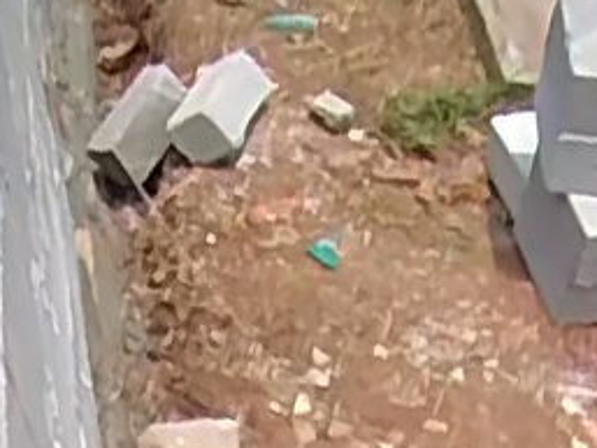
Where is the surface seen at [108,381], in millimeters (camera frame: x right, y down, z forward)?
(-256, 212, 1784)

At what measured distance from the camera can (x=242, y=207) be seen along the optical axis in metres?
2.06

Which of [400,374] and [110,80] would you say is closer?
[400,374]

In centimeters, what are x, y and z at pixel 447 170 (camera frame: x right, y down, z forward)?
(23.9, -8.6, 214.7)

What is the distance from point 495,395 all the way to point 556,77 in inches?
16.66

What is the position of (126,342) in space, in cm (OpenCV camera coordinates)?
(-25.1, 17.3, 193.4)

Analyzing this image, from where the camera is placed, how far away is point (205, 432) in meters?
1.75

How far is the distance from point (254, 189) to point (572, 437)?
65.5cm

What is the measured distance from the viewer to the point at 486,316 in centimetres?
185.7

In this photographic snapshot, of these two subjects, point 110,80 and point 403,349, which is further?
point 110,80

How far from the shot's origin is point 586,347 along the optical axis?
182.5cm

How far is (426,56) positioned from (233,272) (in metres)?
0.68

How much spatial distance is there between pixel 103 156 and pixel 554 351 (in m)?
0.86

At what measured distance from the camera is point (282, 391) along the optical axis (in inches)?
70.49

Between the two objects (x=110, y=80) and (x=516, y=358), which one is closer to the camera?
(x=516, y=358)

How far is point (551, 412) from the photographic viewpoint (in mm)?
1738

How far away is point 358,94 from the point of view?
232.2 cm

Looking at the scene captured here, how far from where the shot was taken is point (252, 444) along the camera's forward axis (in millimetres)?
1752

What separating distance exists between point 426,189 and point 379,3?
1.917 feet

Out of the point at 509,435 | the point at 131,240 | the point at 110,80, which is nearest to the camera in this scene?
the point at 509,435

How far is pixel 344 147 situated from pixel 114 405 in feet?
2.08

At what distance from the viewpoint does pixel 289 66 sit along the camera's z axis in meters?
2.40

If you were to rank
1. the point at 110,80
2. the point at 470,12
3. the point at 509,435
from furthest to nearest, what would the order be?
the point at 110,80 > the point at 470,12 > the point at 509,435
